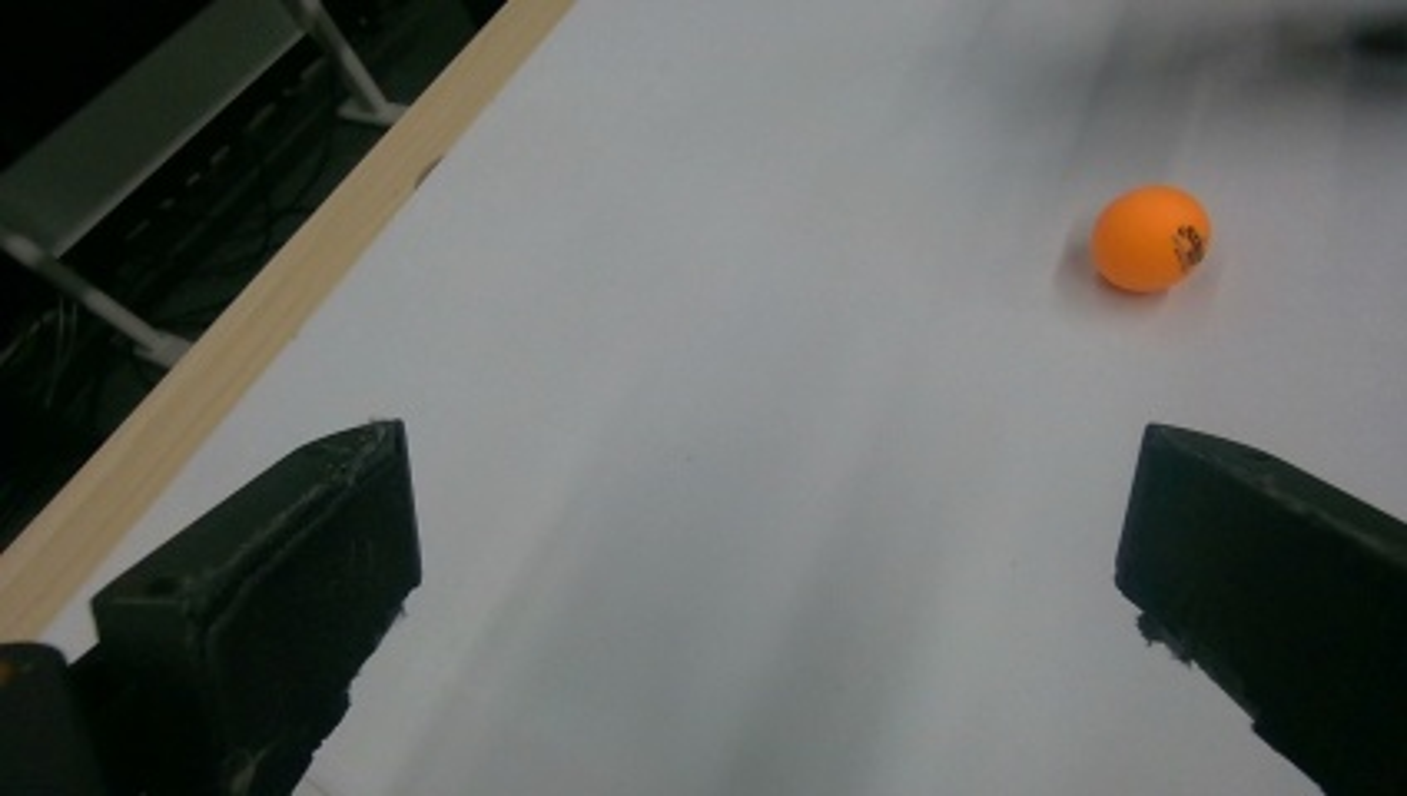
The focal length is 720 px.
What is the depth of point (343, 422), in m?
0.354
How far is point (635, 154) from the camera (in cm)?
41.1
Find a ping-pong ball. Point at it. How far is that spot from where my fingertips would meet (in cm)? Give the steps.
Where the fingertips would meet: pixel (764, 446), depth ~ 11.4 cm
Ping-pong ball: pixel (1149, 240), depth ~ 26.7 cm
Ahead = object depth - fingertip depth = 26.7 - 11.4 = 15.3 cm
Right of the fingertips ~ 15.7 cm
Down from the fingertips ~ -6.7 cm
Distance = sqrt(ahead**2 + right**2 + down**2) = sqrt(15.3**2 + 15.7**2 + (-6.7)**2) = 22.9 cm
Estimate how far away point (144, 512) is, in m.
0.358
